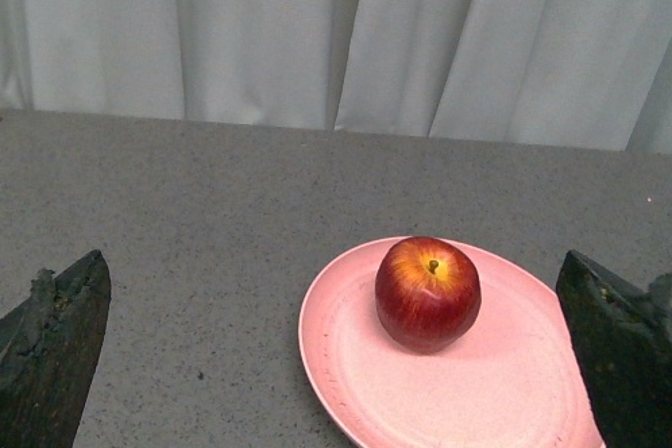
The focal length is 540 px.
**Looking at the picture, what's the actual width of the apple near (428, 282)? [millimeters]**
75 millimeters

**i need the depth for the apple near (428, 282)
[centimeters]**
38.6 centimeters

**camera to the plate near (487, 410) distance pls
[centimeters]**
37.6 centimeters

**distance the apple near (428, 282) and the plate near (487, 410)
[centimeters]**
9.8 centimeters

